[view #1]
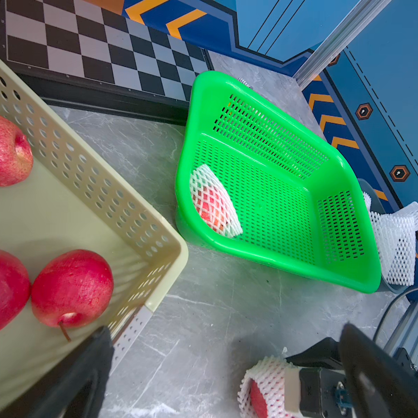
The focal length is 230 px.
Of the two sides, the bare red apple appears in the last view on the left.
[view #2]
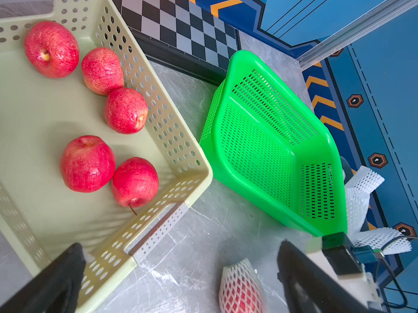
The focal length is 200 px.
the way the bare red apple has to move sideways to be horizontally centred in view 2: right.
